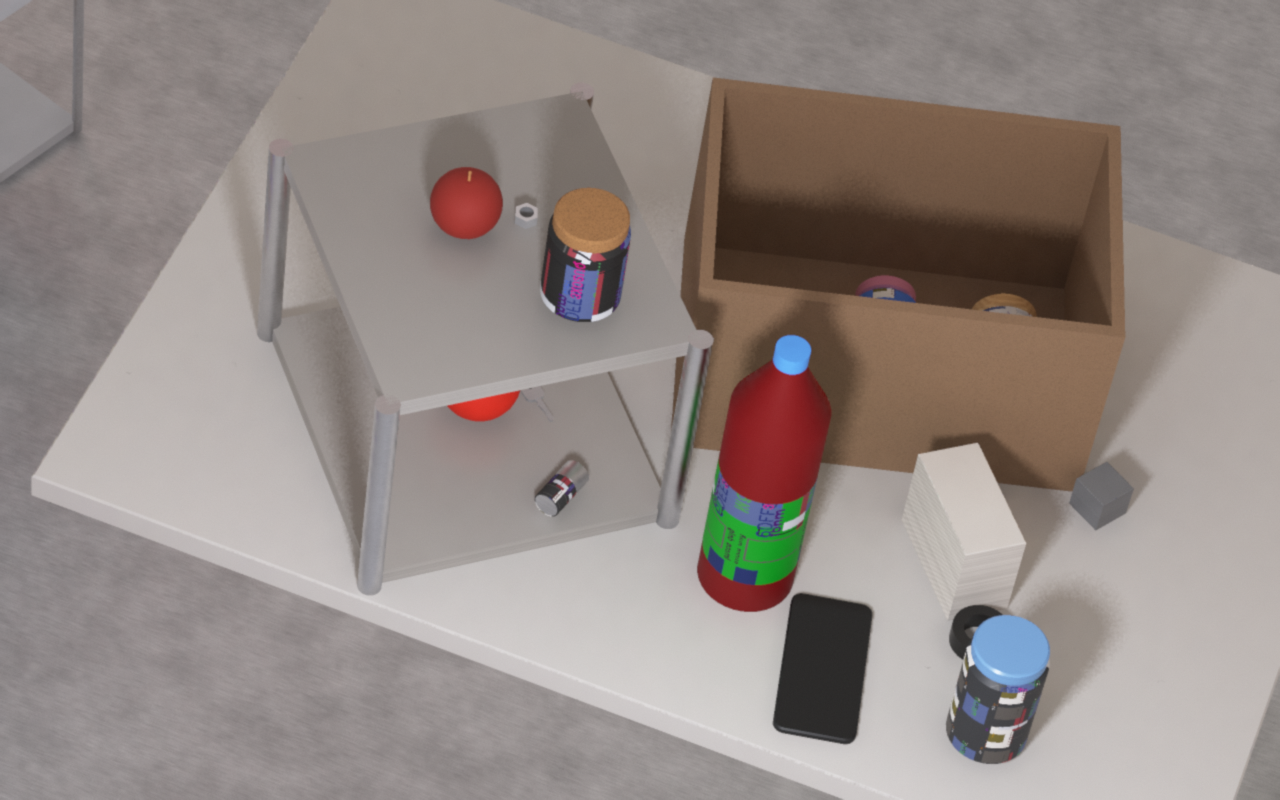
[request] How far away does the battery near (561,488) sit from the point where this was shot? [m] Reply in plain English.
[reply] The distance between the lens and the battery near (561,488) is 3.79 m.
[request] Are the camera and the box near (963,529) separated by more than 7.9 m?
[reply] no
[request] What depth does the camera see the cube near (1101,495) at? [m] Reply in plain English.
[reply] From the lens, the cube near (1101,495) is about 3.86 m away.
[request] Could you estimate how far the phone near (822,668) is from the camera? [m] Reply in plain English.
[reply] The distance between the lens and the phone near (822,668) is 3.74 m.
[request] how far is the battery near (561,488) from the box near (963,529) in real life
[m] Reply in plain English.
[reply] A string stretched from the box near (963,529) to the battery near (561,488) would measure 0.36 m.
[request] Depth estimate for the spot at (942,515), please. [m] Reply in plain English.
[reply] In camera coordinates, the spot at (942,515) has a depth of 3.76 m.
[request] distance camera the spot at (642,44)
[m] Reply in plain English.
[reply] The image puts the spot at (642,44) at a depth of 5.30 m.
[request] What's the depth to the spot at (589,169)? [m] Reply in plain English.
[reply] From the lens, the spot at (589,169) is about 3.76 m away.
